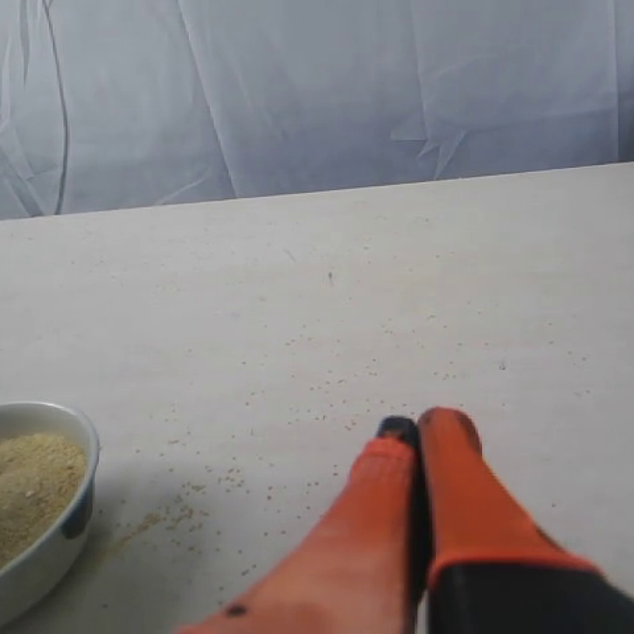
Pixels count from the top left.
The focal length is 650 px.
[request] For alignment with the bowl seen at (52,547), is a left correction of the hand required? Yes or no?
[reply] yes
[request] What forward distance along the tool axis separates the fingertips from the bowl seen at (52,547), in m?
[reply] 0.117 m
